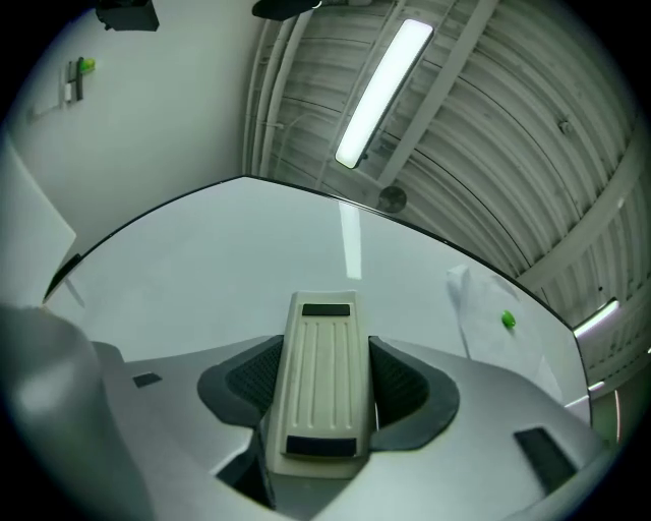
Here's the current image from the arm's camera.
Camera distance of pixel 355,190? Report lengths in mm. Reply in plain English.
About 1458 mm from the camera.
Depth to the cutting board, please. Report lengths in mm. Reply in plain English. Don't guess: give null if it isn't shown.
null
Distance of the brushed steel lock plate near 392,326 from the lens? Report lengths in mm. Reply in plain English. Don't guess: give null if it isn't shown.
null
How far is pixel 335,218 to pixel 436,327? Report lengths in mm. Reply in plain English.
My estimate is 233 mm.
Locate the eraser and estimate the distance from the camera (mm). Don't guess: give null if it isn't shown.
323,383, 70 mm
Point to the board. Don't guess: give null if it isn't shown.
202,275
